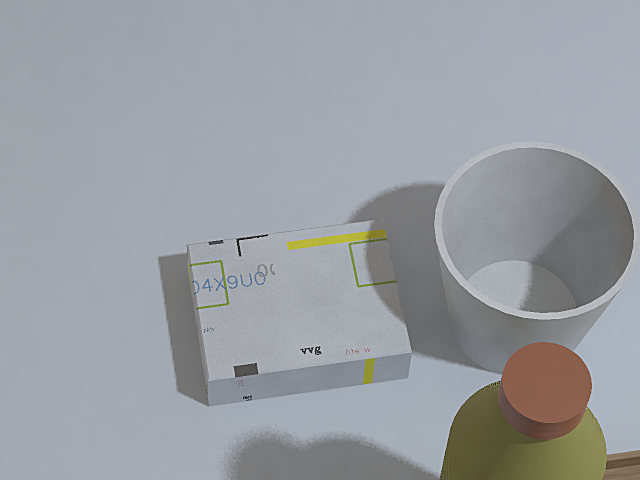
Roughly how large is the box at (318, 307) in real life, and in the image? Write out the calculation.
Actual size: about 8.8 cm
Endpoints: (197, 325), (399, 296)
Apparent size = sqrt((399 - 197)^2 + (325 - 296)^2) = 204 px
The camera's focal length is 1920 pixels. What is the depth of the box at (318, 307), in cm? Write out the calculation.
Distance = focal length * actual size / apparent size = 1920 * 8.8 / 204 = 82.8 cm
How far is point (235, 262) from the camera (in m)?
0.832
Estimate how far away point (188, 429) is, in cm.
82.0
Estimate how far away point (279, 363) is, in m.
0.808
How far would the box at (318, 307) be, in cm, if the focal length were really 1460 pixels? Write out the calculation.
Distance = focal length * actual size / apparent size = 1460 * 8.8 / 204 = 63.0 cm
